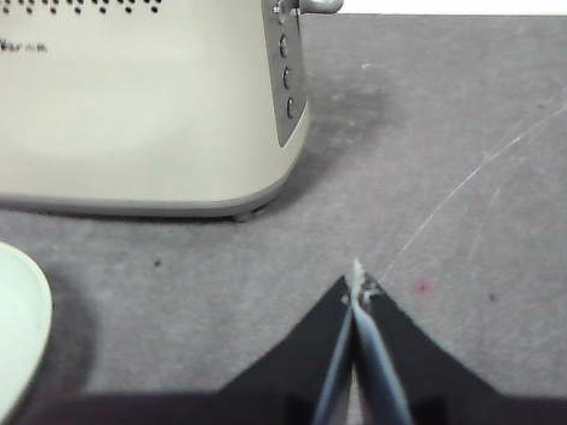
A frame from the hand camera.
Query: What three-part shift, in the hand's frame, reaches the plate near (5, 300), in cm? Round it. Use signs: + is right and down and forward.
Result: (-18, 8, 12)
